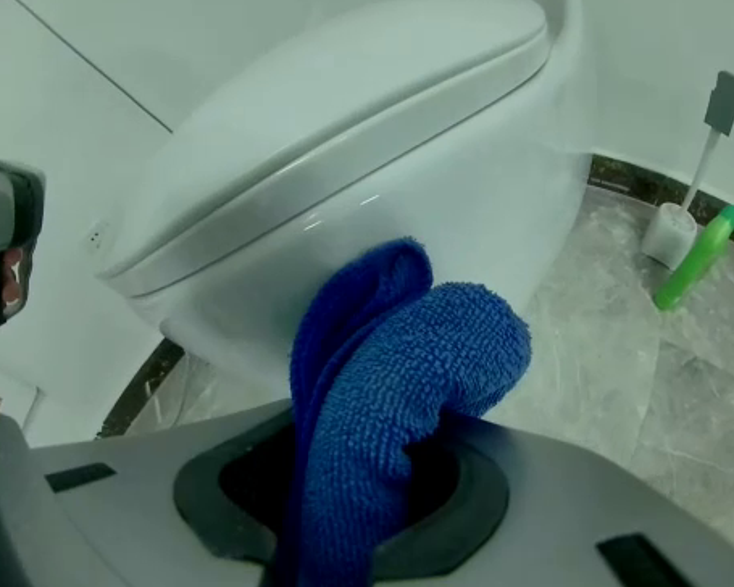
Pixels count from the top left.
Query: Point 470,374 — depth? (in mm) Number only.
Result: 67
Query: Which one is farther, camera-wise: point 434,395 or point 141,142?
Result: point 141,142
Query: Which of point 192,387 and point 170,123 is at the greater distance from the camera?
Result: point 192,387
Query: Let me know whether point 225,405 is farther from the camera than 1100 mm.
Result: No.
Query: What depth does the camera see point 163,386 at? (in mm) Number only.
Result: 648
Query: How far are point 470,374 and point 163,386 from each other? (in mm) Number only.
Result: 971
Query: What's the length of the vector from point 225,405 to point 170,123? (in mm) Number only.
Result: 771
